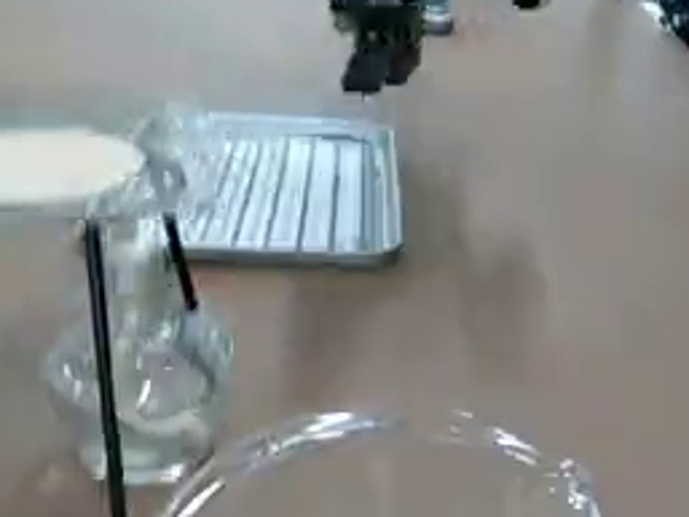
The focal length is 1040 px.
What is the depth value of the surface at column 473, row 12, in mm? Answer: It's 1354 mm away.
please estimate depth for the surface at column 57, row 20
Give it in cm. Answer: Maybe 119.7 cm.
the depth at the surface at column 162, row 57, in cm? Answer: The depth is 106.5 cm.
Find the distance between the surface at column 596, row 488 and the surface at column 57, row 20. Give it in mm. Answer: 939 mm
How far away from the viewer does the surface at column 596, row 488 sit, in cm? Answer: 44.2 cm or so.
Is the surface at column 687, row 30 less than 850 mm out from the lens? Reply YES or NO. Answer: NO.
